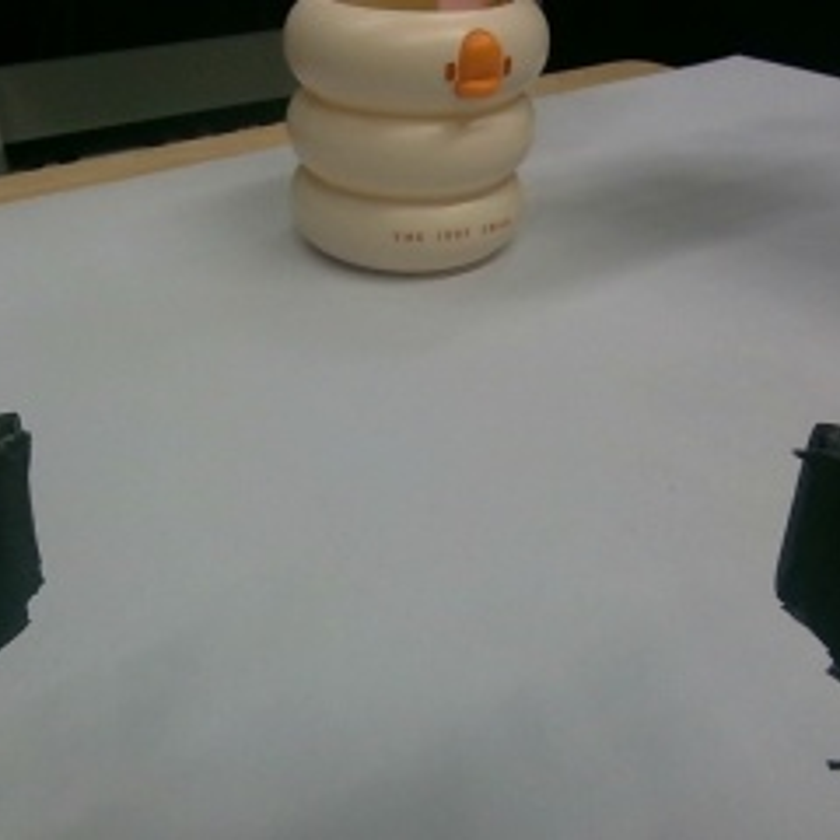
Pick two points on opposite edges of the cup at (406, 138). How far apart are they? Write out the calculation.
Real size ~ 9.3 cm
Endpoints: (292, 138), (530, 138)
Size in pixels = 530 - 292 = 238 px
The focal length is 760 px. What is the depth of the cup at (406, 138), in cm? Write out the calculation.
Depth = focal length * real size / size in pixels = 760 * 9.3 / 238 = 29.7 cm
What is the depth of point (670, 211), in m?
0.37
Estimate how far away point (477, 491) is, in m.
0.22
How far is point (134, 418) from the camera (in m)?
0.24
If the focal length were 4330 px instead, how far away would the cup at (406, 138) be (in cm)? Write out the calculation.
Depth = focal length * real size / size in pixels = 4330 * 9.3 / 238 = 169.2 cm
